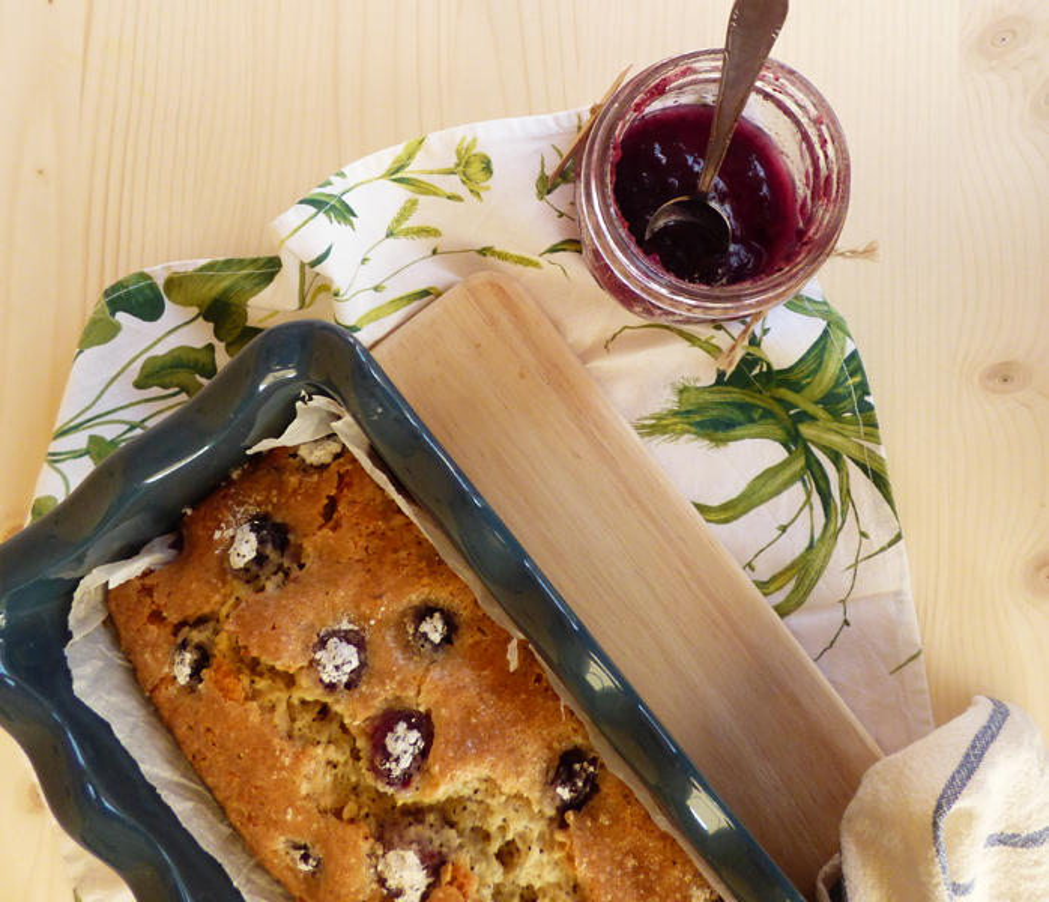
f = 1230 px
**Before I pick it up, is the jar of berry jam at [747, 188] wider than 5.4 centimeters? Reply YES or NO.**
YES

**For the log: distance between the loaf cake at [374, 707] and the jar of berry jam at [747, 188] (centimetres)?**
18.3 centimeters

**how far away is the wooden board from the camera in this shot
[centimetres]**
37.5 centimeters

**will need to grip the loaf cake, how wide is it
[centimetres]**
9.4 centimeters

